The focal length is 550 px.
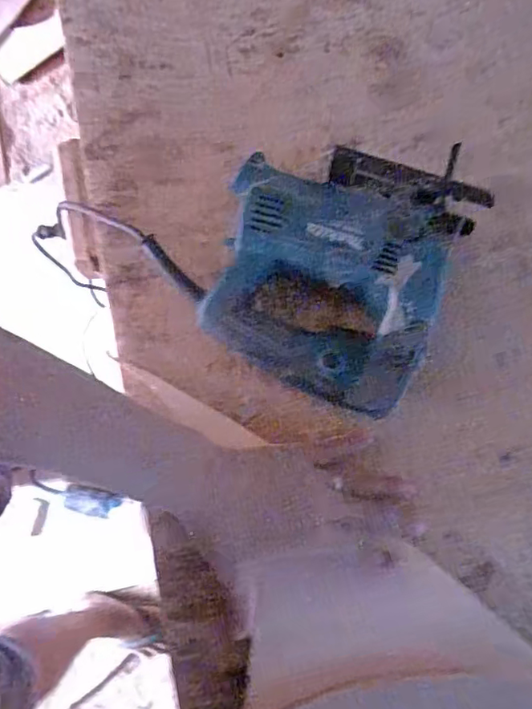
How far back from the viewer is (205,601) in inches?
17.12

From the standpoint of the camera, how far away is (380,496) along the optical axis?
0.446 meters

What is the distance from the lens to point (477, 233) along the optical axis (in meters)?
0.491

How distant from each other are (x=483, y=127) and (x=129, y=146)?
339 mm

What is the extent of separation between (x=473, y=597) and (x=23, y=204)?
1364 mm

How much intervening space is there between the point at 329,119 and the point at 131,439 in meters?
0.361

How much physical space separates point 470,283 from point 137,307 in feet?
0.967

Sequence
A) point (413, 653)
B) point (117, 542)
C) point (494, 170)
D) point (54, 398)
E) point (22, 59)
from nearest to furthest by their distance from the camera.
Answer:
point (54, 398) < point (413, 653) < point (494, 170) < point (117, 542) < point (22, 59)

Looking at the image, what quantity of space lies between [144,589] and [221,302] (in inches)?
36.14

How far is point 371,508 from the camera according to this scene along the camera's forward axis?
443mm

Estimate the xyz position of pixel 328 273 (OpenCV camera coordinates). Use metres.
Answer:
(0.050, -0.065, 0.442)

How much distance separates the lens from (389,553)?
0.439 meters

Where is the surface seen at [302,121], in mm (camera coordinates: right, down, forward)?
(36, -227, 536)

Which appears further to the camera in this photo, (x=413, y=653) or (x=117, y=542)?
(x=117, y=542)

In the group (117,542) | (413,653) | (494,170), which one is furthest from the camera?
(117,542)

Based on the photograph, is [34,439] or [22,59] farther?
[22,59]

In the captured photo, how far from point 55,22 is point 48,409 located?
4.602 feet

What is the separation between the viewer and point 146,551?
1192 mm

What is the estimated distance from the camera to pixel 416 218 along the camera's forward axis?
44.6 centimetres

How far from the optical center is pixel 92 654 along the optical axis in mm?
1121

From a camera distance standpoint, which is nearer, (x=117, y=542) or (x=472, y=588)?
(x=472, y=588)

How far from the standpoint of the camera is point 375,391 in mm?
441

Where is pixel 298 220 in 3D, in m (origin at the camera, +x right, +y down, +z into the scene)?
(0.027, -0.109, 0.450)
